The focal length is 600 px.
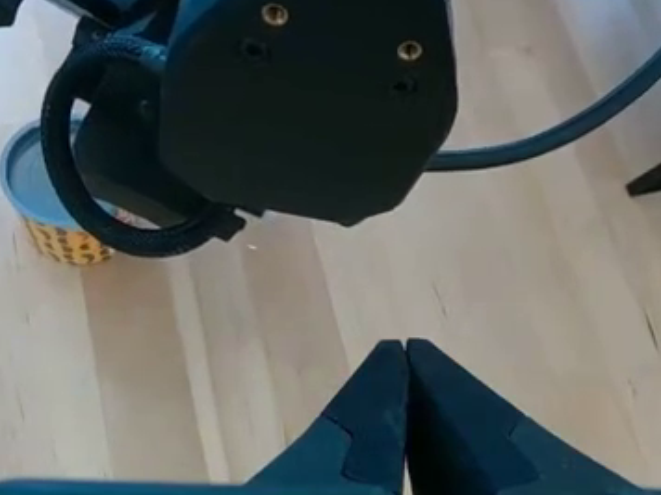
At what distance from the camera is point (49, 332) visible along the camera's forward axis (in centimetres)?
32.9

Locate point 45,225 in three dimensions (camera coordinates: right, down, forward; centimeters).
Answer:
(-14.2, -1.1, 30.1)

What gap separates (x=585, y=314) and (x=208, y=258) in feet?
0.89

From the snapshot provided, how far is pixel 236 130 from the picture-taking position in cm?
13.2

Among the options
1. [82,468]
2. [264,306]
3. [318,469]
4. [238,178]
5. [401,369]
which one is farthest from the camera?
[264,306]

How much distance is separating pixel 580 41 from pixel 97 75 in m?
0.49

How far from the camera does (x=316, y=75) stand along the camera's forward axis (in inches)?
4.76

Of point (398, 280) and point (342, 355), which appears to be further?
point (398, 280)

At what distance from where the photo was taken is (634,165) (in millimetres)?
498

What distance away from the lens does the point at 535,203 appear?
45.5cm

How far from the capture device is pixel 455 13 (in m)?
0.50

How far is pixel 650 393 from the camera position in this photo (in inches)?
16.61

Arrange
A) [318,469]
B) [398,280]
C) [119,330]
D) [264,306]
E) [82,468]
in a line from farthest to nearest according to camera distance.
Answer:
[398,280], [264,306], [119,330], [82,468], [318,469]

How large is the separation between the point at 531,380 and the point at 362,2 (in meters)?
0.34

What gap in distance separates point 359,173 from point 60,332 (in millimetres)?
254

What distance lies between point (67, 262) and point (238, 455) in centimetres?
14.6

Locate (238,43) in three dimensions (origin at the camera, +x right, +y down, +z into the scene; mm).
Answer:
(-18, -39, 117)

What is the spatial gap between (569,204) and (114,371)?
1.138 feet

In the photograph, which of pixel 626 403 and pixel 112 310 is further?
pixel 626 403

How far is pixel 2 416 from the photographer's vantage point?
1.010 ft

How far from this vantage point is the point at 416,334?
1.276 feet

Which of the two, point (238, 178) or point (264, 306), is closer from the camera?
point (238, 178)

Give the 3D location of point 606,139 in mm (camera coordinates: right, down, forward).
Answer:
(232, -90, 500)
